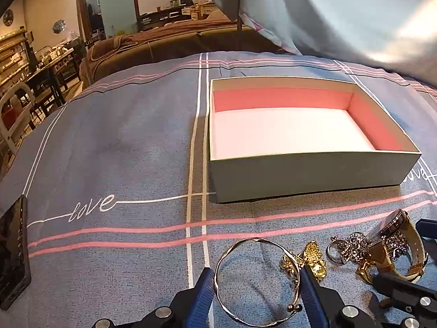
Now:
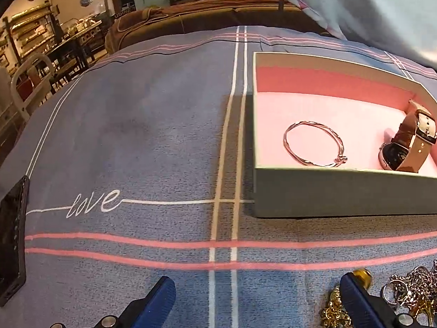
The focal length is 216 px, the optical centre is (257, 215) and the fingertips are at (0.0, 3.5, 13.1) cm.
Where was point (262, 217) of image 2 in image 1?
[224, 202]
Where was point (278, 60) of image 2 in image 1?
[232, 84]
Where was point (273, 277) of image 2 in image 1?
[234, 244]
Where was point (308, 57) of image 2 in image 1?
[258, 78]
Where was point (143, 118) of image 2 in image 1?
[126, 139]
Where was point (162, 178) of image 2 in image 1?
[147, 184]
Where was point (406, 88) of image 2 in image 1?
[345, 90]
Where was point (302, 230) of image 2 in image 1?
[255, 209]
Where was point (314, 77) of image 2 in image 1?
[262, 94]
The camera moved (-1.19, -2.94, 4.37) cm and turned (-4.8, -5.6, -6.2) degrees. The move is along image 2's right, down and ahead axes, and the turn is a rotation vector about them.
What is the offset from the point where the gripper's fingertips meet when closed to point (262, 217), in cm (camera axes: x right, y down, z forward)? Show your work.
Match in image 1: (224, 202)
Lens distortion: small
With the camera's turn undone = (224, 202) rotated by (4.8, 5.6, 6.2) degrees = (248, 182)
Shift in y = 182 - 217 = -35 px
Pixels from centre = 182 - 215 = -33 px
Depth = (focal length × move down - pixels from centre × move ahead) / shift = (216 × (-2.94) - (-33) × 4.37) / (-35) = (-635.04 - (-144.21)) / (-35) = -490.83 / (-35) = 14.0 cm
Right of the camera = (x - centre x) × depth / focal length = (262 - 257) × 14.0 / 216 = 0.3 cm
Down from the camera = (y - centre y) × depth / focal length = (217 - 215) × 14.0 / 216 = 0.1 cm
Offset = (right, down, depth) - fingertips = (0.3, 0.1, 14.0) - (0.0, 3.5, 13.1) = (0.3, -3.4, 0.9) cm
If I closed now, would that point be between the fingertips? no
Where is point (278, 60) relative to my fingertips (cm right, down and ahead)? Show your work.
Match in image 1: (232, 84)
Lens distortion: too large to triangulate
Estimated depth ≈ 16.7 cm
Right of the camera ≈ 2.0 cm
Down from the camera ≈ -14.8 cm
Offset = (right, down, depth) - fingertips = (2.0, -14.8, 16.7) - (0.0, 3.5, 13.1) = (2.0, -18.3, 3.6) cm
If I closed now, would that point be between the fingertips? no
